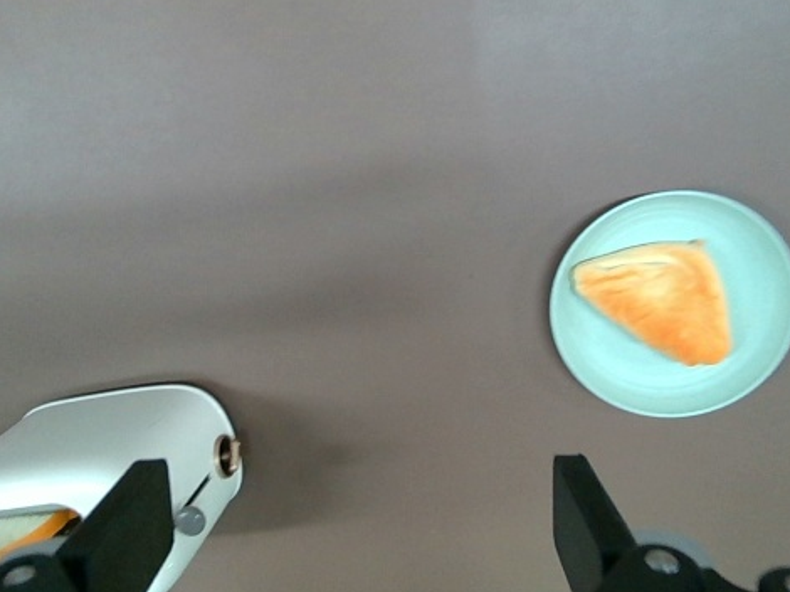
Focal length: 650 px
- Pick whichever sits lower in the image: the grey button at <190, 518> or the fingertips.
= the grey button at <190, 518>
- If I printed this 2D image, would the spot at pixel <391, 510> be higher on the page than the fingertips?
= no
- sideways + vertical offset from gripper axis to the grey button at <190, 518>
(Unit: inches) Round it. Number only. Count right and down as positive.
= -6, 8
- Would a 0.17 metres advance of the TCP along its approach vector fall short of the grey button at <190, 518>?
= yes
